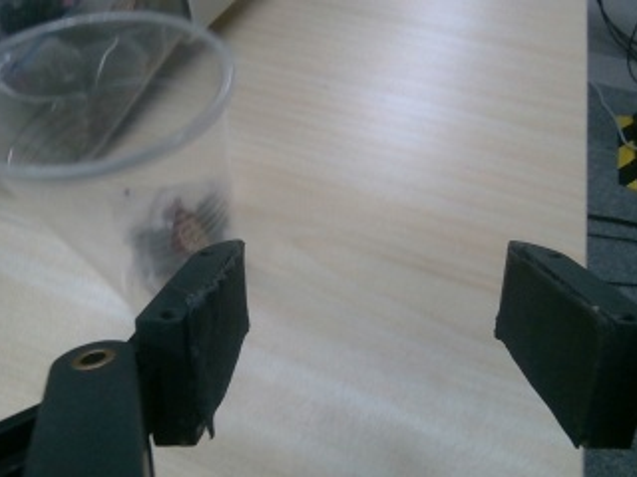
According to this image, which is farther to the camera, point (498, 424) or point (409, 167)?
point (409, 167)

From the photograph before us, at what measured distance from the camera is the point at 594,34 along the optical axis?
165.2 cm

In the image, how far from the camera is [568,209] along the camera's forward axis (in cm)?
21.2

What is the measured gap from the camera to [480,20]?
12.78 inches

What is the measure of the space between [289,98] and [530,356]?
216mm

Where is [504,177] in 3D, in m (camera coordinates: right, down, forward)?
(0.099, -0.032, 0.226)

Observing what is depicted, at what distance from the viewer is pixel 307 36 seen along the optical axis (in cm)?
30.5

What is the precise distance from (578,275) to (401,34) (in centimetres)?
27.8

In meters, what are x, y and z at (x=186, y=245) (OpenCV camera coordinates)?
(-0.047, 0.002, 0.158)

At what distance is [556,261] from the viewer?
8.5 cm

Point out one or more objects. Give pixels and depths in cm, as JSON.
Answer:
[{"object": "cup", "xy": [100, 140], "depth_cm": 21.8}]

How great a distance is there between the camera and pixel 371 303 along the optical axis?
0.594 feet

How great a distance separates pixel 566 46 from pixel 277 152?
0.766 feet

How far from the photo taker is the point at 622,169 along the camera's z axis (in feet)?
3.975

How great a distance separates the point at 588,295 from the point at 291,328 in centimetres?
12.0

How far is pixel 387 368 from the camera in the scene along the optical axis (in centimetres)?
16.5

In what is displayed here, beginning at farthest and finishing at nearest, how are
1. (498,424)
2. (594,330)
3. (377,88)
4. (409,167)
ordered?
(377,88), (409,167), (498,424), (594,330)

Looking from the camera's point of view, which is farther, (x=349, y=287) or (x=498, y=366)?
(x=349, y=287)
